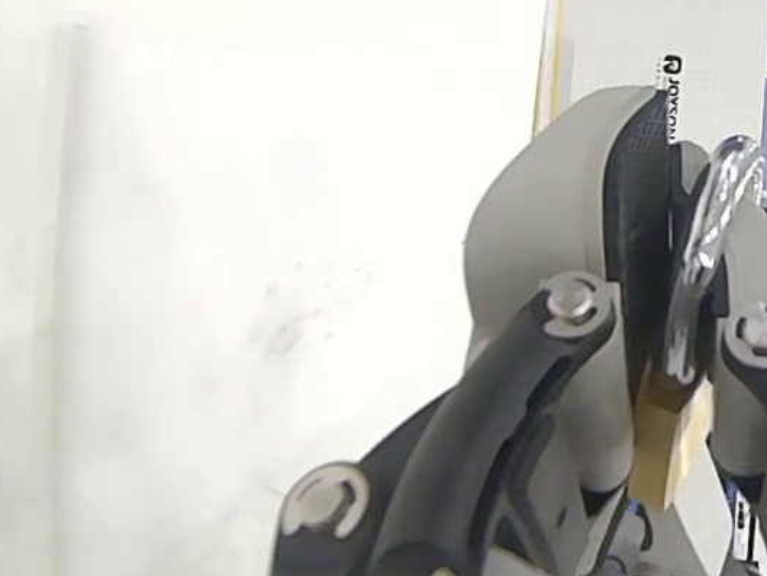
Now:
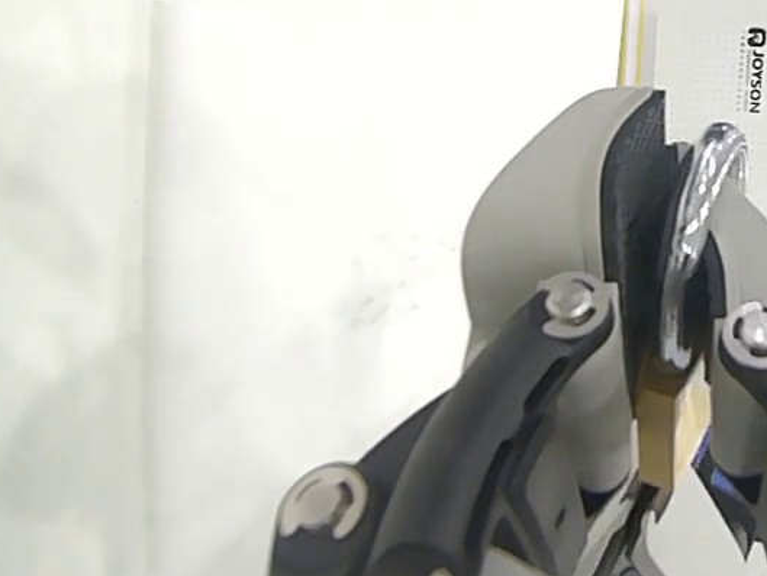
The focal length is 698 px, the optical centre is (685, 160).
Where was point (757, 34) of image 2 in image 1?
[673, 61]
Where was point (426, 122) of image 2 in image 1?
[345, 144]
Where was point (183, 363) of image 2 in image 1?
[91, 389]
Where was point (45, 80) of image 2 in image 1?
out of view
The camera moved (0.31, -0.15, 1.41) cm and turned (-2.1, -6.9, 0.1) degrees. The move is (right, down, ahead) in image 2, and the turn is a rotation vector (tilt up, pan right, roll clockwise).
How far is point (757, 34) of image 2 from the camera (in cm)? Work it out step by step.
In image 1: (673, 61)
Lens distortion: small
With the camera's turn undone = (673, 61) rotated by (2.1, 6.9, -0.1) degrees = (757, 34)
Disparity in x = 757 − 757 = 0 px, too small to triangulate
Depth ≈ 312.4 cm
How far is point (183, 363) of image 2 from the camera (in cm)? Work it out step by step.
In image 1: (91, 389)
Lens distortion: too large to triangulate
Depth ≈ 23.0 cm
